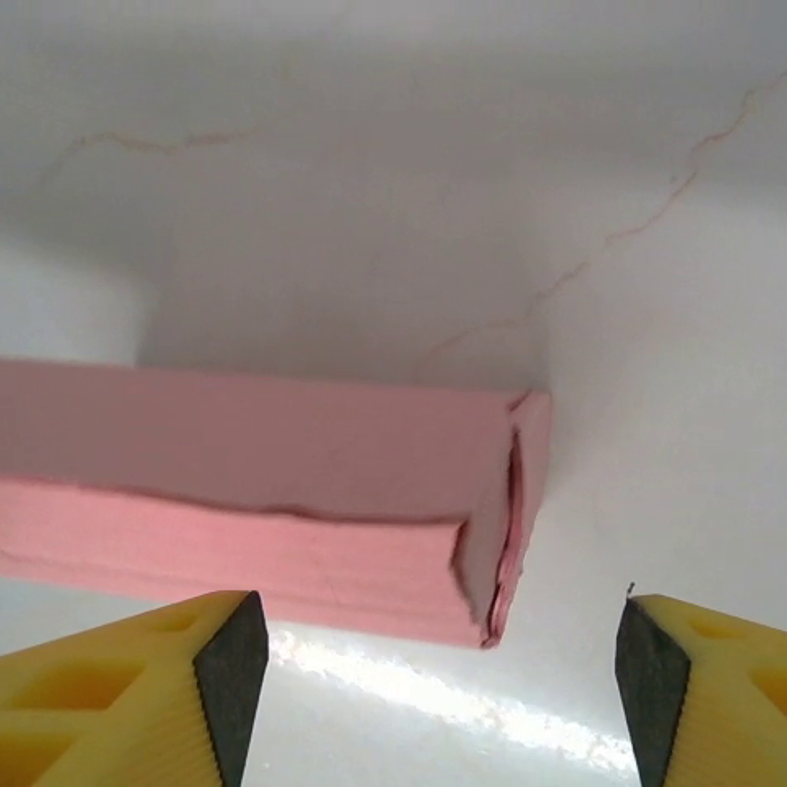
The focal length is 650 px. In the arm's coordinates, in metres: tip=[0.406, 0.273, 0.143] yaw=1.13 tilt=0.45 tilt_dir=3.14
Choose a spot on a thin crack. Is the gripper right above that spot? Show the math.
Thin crack: pixel (507, 323)
Going straight down, the gripper lands at: (516, 473)
Error right in the image ~ -0.002 m
Error up in the image ~ 0.050 m
Image right, in the arm's axes = (cos(yaw), sin(yaw)) = (cos(1.13), sin(1.13)) = (0.427, 0.904)
Image up, in the arm's axes = (-sin(yaw), cos(yaw)) = (-0.904, 0.427)
Move = error right * image right + error up * image up = -0.002 * (0.427, 0.904) + 0.050 * (-0.904, 0.427) = (-0.046, 0.020) m
Goal = tip + move = (0.406, 0.273) + (-0.046, 0.020) = (0.360, 0.293) m
Distance to move = sqrt((-0.046)**2 + 0.020**2) = 0.050 m
Lined up (within 0.02 m)? 0.050 >= 0.02, so no
